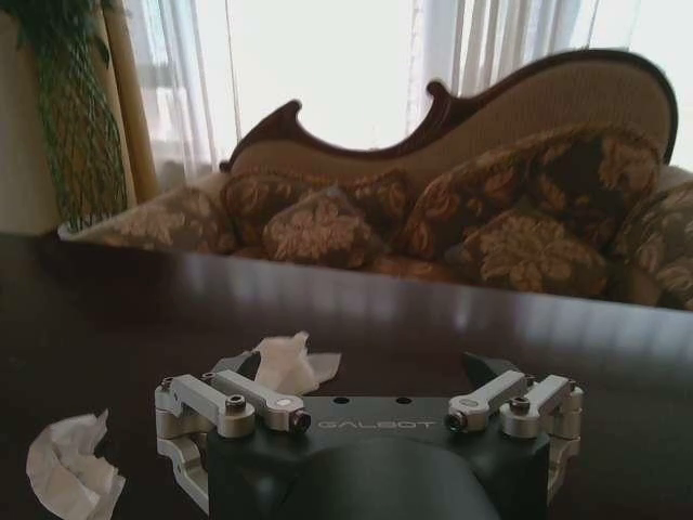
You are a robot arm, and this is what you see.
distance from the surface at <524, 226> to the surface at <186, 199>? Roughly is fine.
That's roughly 111 cm.
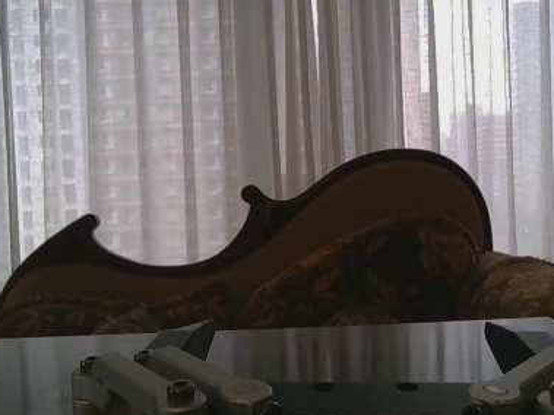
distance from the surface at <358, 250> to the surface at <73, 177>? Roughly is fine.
That's roughly 143 cm.
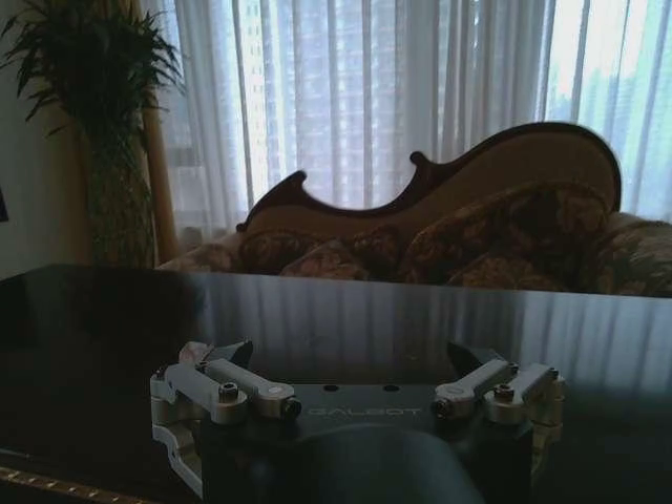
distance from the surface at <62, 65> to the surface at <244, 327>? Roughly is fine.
That's roughly 194 cm.
